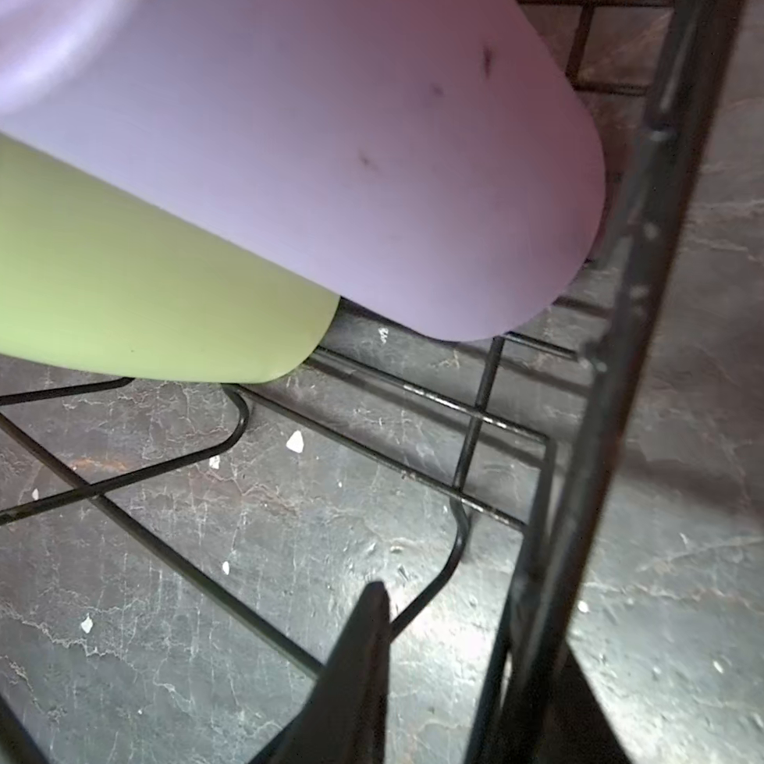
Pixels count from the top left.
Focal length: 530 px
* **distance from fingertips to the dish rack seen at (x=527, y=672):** 29mm
